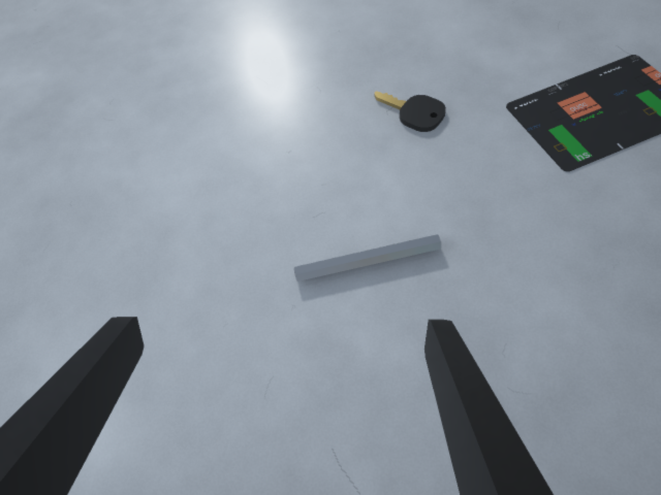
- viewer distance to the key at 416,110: 9.4in
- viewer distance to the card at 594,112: 9.0in
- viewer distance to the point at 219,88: 10.7in
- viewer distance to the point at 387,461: 6.3in
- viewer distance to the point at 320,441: 6.5in
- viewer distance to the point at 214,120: 10.2in
